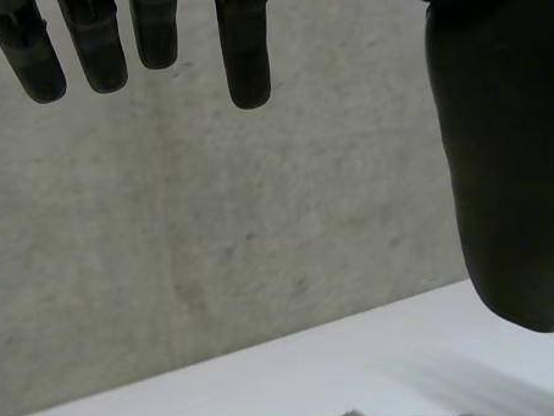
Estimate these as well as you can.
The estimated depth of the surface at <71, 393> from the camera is 61.3 centimeters.
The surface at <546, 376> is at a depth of 57.6 centimeters.
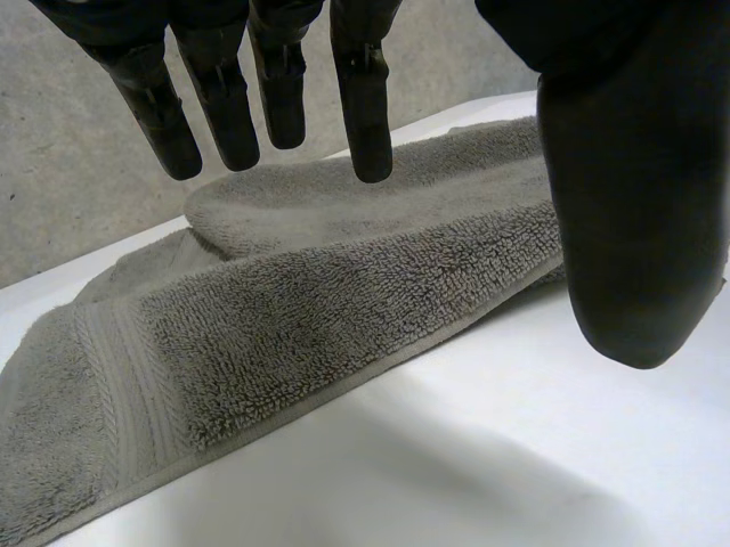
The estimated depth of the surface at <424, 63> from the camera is 91.6 centimeters.
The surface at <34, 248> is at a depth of 58.3 centimeters.
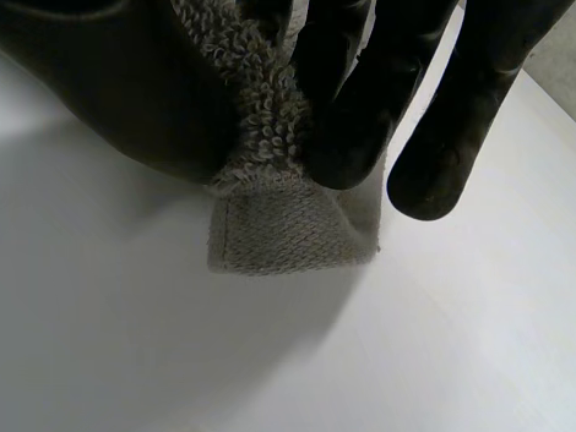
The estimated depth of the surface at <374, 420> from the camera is 13.7 centimeters.
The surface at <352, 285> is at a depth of 16.3 centimeters.
